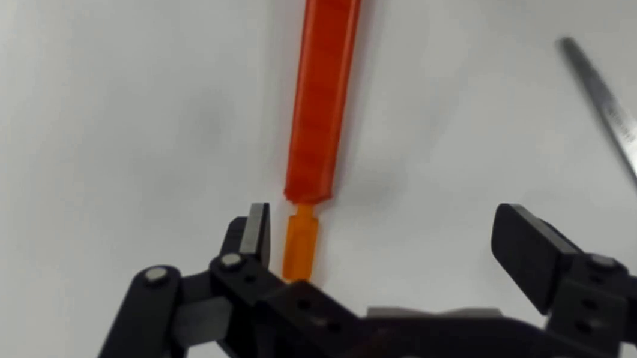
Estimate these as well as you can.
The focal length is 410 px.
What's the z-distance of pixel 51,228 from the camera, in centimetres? 19.1 centimetres
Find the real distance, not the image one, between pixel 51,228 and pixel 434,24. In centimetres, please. 19.7 centimetres
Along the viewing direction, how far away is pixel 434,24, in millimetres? 169 millimetres
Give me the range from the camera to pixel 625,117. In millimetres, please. 183 millimetres
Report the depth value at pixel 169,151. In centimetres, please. 18.2 centimetres
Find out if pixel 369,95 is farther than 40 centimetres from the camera no
